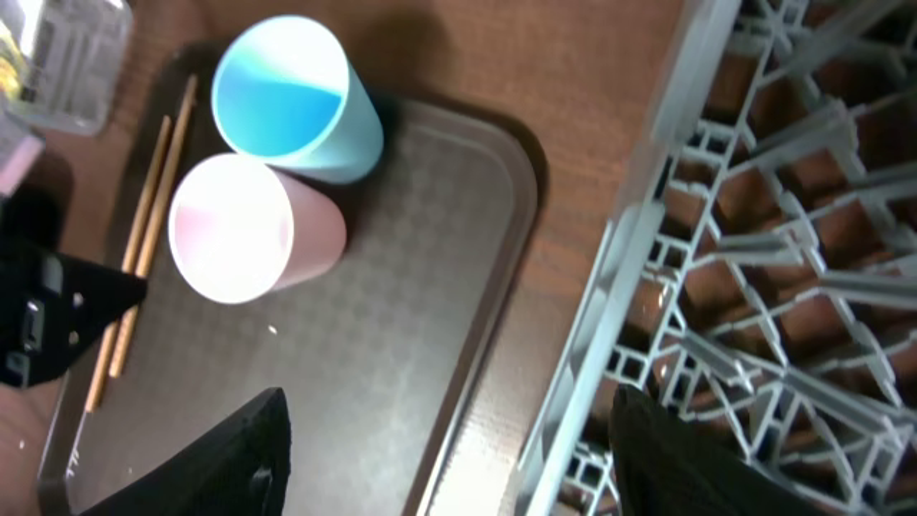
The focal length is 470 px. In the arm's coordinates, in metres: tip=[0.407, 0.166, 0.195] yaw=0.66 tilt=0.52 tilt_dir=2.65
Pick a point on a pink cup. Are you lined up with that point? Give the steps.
Pink cup: pixel (227, 231)
Where the gripper would land: (529, 324)
Gap right in the image ~ -0.159 m
Gap up in the image ~ 0.053 m
Image right, in the arm's axes = (cos(yaw), sin(yaw)) = (cos(0.66), sin(0.66)) = (0.790, 0.613)
Image up, in the arm's axes = (-sin(yaw), cos(yaw)) = (-0.613, 0.790)
Move = gap right * image right + gap up * image up = -0.159 * (0.790, 0.613) + 0.053 * (-0.613, 0.790) = (-0.158, -0.056) m
Target = tip + move = (0.407, 0.166) + (-0.158, -0.056) = (0.249, 0.110) m
Length of the move = sqrt((-0.158)**2 + (-0.056)**2) = 0.168 m
Lined up (within 0.02 m)? 0.168 >= 0.02, so no
